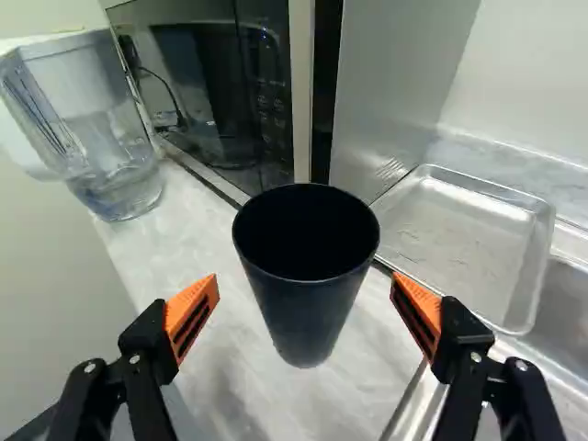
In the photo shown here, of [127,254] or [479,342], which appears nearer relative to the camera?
[479,342]

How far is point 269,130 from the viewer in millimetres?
216

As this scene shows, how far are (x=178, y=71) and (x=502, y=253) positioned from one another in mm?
517

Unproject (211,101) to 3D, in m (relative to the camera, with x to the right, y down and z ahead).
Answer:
(-0.112, -0.157, 0.264)

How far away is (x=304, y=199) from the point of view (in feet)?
0.544

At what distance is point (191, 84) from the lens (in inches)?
10.87

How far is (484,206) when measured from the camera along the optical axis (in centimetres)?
39.6

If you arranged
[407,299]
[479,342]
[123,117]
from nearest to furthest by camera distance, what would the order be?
1. [479,342]
2. [407,299]
3. [123,117]

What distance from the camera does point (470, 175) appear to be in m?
0.447

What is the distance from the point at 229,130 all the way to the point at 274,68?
123 mm

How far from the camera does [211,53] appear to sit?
216 millimetres

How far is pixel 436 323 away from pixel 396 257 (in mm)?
200

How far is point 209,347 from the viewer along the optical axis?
0.229 metres

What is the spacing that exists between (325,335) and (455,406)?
0.086 meters

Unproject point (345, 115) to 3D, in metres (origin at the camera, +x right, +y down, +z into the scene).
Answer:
(0.039, -0.105, 0.199)

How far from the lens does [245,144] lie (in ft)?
0.861

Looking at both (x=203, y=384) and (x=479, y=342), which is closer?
(x=479, y=342)

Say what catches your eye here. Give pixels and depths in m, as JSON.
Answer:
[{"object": "table", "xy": [357, 390], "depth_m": 0.200}]
